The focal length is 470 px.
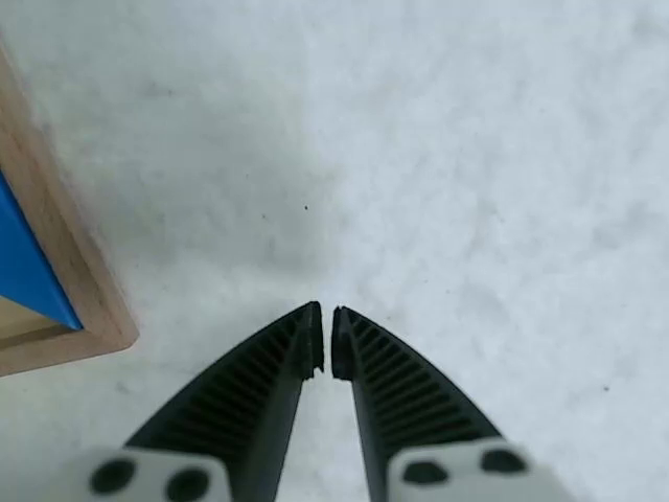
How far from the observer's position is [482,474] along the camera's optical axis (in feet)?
0.23

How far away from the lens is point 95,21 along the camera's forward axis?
10.9 centimetres

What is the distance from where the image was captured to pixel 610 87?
113 mm

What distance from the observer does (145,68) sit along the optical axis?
113 mm

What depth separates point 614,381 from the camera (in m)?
0.14

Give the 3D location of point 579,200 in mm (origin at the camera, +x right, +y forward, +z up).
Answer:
(61, 124, 13)

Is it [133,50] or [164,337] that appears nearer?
[133,50]

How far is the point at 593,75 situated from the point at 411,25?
4.5cm

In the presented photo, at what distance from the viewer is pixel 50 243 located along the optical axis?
12.3 centimetres

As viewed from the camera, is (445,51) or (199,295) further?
(199,295)

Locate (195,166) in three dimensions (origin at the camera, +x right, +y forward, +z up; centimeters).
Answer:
(-3.9, 12.2, 2.2)

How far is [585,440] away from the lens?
6.11 inches

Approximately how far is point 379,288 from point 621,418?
0.298ft

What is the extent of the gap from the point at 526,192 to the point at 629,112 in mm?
30

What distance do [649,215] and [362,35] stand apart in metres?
0.09

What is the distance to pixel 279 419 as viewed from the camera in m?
0.10

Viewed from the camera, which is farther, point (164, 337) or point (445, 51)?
point (164, 337)

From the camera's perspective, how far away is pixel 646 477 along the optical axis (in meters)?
0.16

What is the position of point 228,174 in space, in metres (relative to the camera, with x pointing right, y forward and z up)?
(-0.031, 0.123, 0.020)

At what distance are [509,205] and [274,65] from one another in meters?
0.07

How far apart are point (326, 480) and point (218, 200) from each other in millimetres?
105
